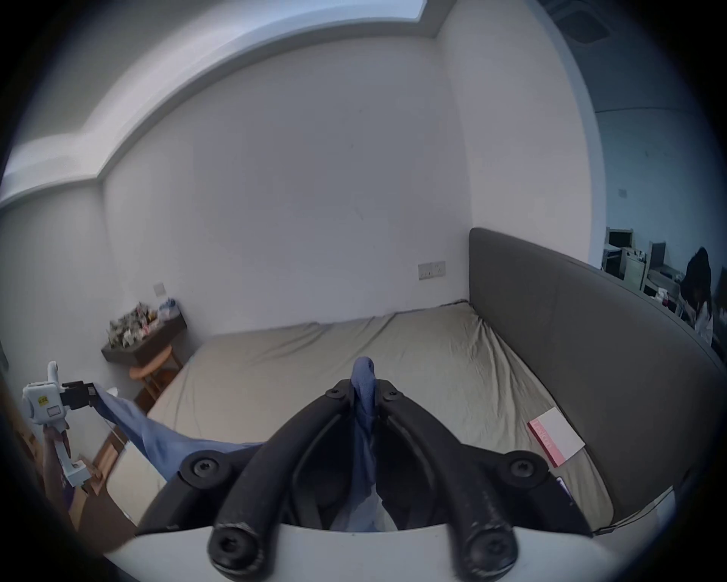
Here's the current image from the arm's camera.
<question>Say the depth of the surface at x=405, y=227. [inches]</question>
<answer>approximately 48.6 in</answer>
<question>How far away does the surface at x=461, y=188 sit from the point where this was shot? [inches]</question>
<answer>approximately 44.7 in</answer>
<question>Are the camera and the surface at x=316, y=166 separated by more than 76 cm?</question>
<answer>yes</answer>
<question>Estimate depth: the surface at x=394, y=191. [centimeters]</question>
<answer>approximately 115.7 cm</answer>
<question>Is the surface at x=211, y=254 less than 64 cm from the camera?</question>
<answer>no</answer>
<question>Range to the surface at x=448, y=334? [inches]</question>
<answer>approximately 43.5 in</answer>
